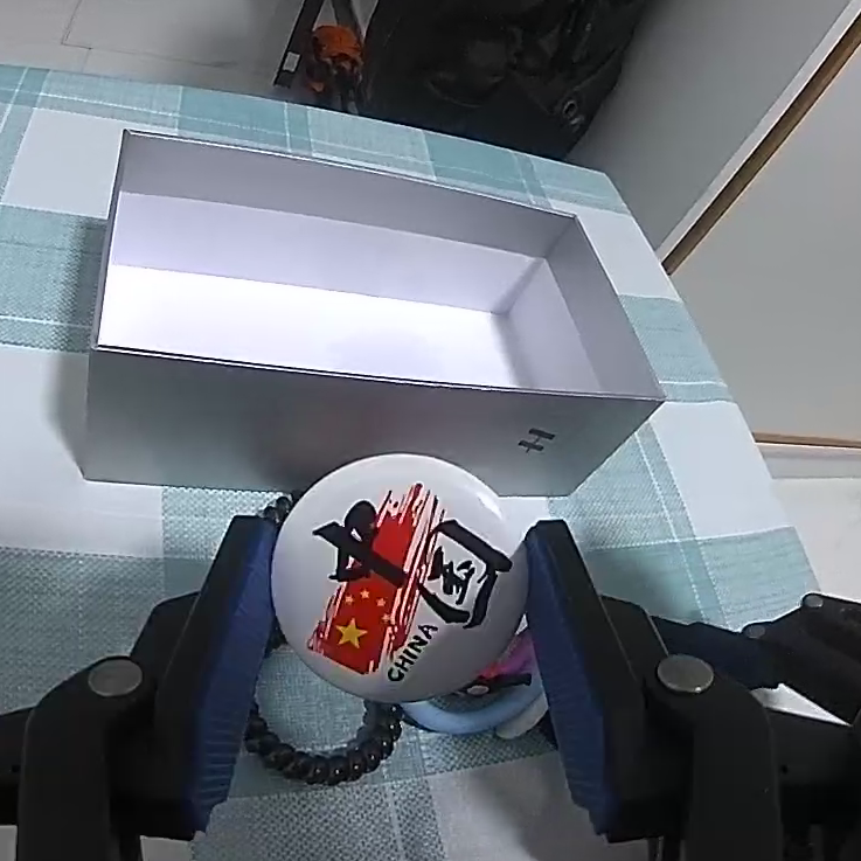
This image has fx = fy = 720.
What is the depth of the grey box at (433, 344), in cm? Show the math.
Physical size ≈ 20.0 cm
Edge pixels: (96, 303), (651, 371)
Size in the image = √((651 − 96)² + (371 − 303)²) = 559 px
Depth = focal length × physical size ÷ size in the image = 720 × 20.0 ÷ 559 = 25.8 cm
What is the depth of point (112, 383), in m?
0.18
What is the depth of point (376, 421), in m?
0.21
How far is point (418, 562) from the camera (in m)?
0.11
